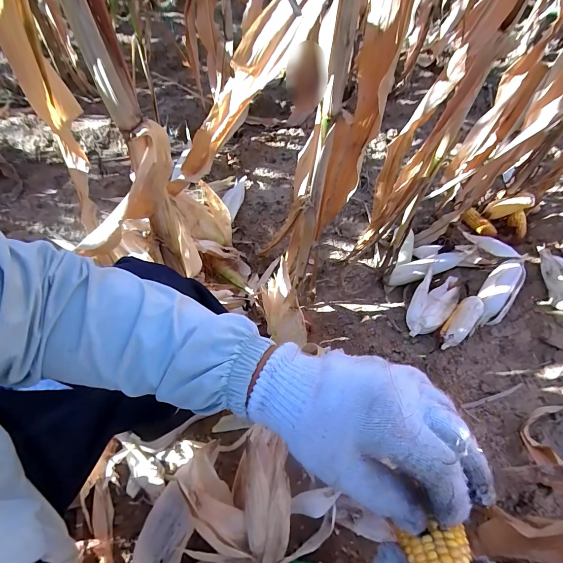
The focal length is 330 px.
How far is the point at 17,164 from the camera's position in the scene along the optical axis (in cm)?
113.5

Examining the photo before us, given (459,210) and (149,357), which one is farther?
(459,210)

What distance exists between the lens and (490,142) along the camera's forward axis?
0.91 meters

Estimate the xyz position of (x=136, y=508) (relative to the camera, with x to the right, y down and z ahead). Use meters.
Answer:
(-0.268, 0.418, 0.602)

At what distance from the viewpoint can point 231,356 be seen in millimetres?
245

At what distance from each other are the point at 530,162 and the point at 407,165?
701mm

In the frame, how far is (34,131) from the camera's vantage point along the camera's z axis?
1.29 metres

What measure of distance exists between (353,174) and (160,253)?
371 mm

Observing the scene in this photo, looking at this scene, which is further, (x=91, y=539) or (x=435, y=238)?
(x=435, y=238)

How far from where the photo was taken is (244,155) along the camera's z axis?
1147 mm

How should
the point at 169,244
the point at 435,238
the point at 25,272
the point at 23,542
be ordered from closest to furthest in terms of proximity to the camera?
the point at 23,542, the point at 25,272, the point at 169,244, the point at 435,238

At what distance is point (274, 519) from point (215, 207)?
2.229 ft

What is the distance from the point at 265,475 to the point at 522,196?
1219 millimetres

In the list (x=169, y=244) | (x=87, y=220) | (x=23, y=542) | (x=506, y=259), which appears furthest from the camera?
(x=506, y=259)

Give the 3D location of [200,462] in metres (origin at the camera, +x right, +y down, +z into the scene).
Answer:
(-0.135, 0.302, 0.545)

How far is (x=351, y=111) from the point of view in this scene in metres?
0.47

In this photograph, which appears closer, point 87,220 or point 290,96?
point 87,220

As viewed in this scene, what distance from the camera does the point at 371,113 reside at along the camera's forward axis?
1.580ft

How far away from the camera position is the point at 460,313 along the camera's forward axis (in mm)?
878

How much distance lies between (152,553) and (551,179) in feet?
5.01

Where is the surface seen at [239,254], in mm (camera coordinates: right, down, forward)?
(-116, -74, 899)

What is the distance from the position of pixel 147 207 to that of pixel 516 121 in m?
0.90

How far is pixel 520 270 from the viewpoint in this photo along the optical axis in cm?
92.3
